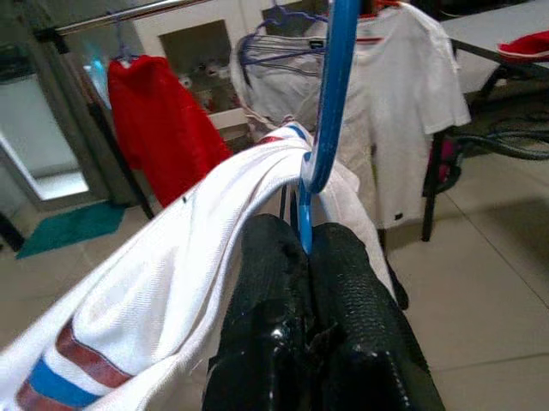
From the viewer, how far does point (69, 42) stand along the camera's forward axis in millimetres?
792

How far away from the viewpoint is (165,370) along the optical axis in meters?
0.104

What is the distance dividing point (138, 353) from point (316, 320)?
76 mm

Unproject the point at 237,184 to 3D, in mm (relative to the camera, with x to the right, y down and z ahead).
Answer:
(-13, -7, 122)

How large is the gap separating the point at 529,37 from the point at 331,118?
646mm

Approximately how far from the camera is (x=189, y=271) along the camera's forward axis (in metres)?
0.115

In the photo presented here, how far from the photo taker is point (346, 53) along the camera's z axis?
6.1 centimetres

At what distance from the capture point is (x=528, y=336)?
853 millimetres

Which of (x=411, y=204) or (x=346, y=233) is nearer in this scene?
(x=346, y=233)

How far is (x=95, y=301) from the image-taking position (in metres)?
0.120

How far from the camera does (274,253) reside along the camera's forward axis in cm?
7.3

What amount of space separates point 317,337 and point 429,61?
2.524ft

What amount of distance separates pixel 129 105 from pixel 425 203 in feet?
2.784

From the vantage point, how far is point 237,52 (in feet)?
2.686

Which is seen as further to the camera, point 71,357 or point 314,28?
point 314,28

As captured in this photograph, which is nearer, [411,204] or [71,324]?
[71,324]

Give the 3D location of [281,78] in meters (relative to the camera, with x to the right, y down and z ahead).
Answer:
(0.020, -0.301, 0.827)

